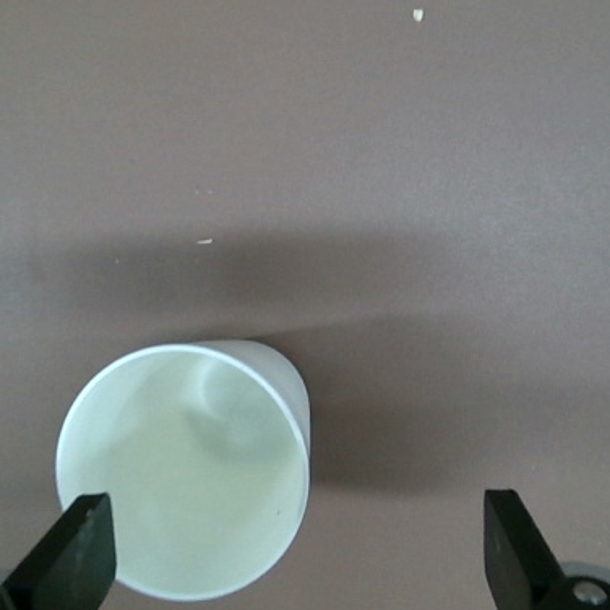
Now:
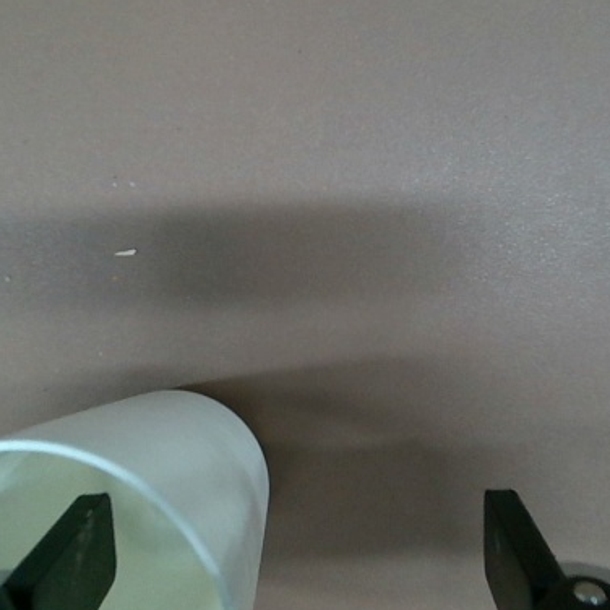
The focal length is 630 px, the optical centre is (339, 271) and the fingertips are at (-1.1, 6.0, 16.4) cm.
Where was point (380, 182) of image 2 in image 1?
[389, 190]
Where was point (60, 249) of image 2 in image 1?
[156, 239]
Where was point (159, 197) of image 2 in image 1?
[229, 202]
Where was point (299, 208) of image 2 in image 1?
[331, 210]
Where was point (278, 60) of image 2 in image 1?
[315, 104]
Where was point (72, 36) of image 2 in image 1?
[163, 84]
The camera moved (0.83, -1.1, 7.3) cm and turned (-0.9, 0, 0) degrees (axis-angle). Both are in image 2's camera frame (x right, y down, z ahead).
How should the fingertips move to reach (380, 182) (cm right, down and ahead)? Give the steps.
Match in image 1: (389, 190)
Lens distortion: small
Corrected for the turn = (389, 190) rotated by (0.9, 0, 0) degrees = (389, 180)
Disparity in x = 389 - 380 = 9 px, too small to triangulate
Estimated depth: about 18.3 cm
Right of the camera = (x - centre x) * depth / focal length = (380 - 339) * 18.3 / 630 = 1.2 cm
Down from the camera = (y - centre y) * depth / focal length = (182 - 271) * 18.3 / 630 = -2.6 cm
Offset = (right, down, depth) - fingertips = (1.2, -2.6, 18.3) - (-1.1, 6.0, 16.4) = (2.3, -8.6, 1.9) cm
Between the fingers? no
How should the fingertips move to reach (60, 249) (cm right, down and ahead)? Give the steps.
Match in image 1: (156, 239)
Lens distortion: small
Corrected for the turn = (156, 239) rotated by (0.9, 0, 0) degrees = (156, 229)
Disparity in x = 156 - 60 = 96 px
Pixels from centre = 156 - 339 = -183 px
Depth = (focal length * move right - pixels from centre * move ahead) / disparity = (630 * 0.83 - (-183) * 7.3) / 96 = (522.9 - (-1335.9)) / 96 = 1858.8 / 96 = 19.4 cm
Right of the camera = (x - centre x) * depth / focal length = (60 - 339) * 19.4 / 630 = -8.6 cm
Down from the camera = (y - centre y) * depth / focal length = (249 - 271) * 19.4 / 630 = -0.7 cm
Offset = (right, down, depth) - fingertips = (-8.6, -0.7, 19.4) - (-1.1, 6.0, 16.4) = (-7.5, -6.7, 3.0) cm
Between the fingers? no
